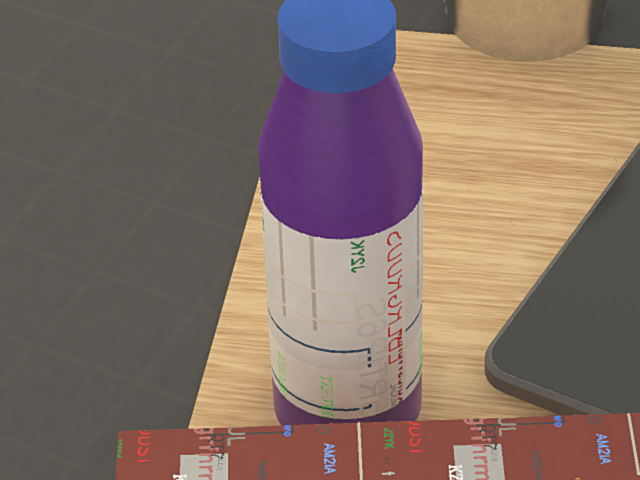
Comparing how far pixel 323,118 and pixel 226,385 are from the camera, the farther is pixel 226,385.
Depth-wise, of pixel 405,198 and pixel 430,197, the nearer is pixel 405,198.
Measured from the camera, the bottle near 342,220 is 59 cm away.
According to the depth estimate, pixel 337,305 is 61 cm from the camera.
